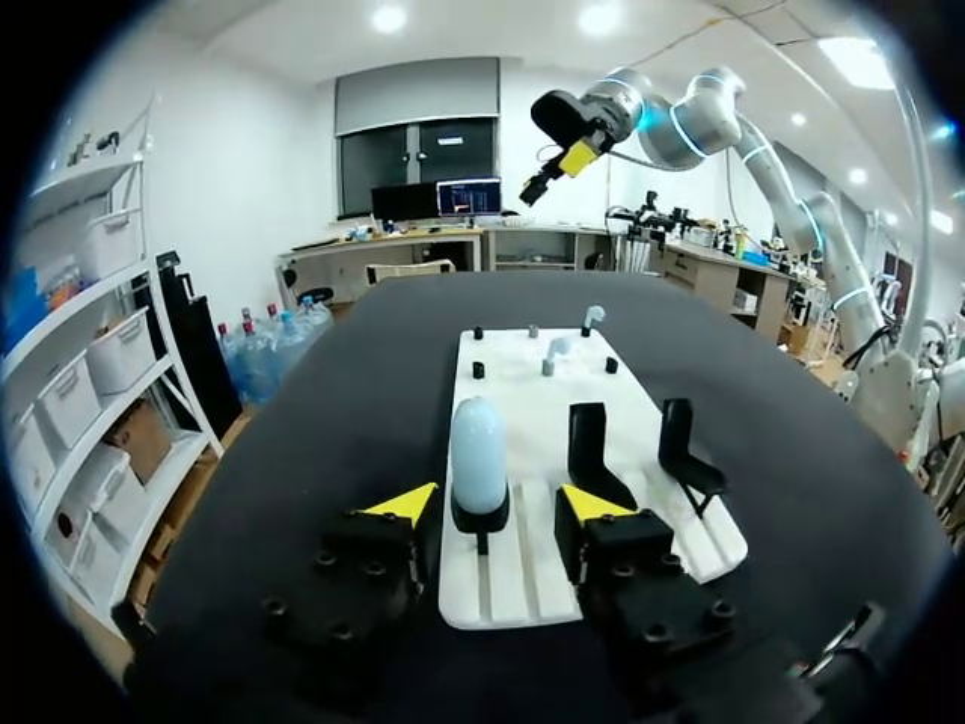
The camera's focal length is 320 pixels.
Quick question, how long is the case located at column 478, row 450, in millimetres?

51 millimetres

How wide does the case located at column 478, row 450 measure, in millimetres?

23 millimetres

Camera-to-case located at column 478, row 450 range, in millimetres?

125 millimetres

